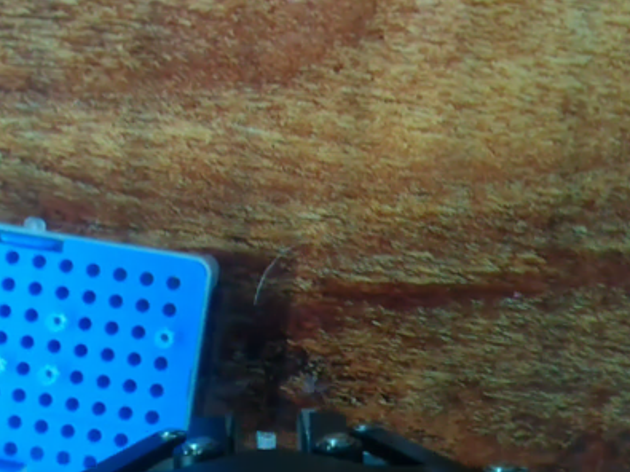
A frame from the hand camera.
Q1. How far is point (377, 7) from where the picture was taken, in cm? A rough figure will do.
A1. 27 cm.

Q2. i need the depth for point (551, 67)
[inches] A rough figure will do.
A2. 11 in.

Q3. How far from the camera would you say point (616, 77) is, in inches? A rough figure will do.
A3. 11 in.

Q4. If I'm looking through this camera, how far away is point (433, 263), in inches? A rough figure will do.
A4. 11 in.

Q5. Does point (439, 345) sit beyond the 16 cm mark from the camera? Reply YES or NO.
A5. YES.

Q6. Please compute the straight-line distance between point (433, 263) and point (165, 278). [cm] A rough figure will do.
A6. 10 cm.

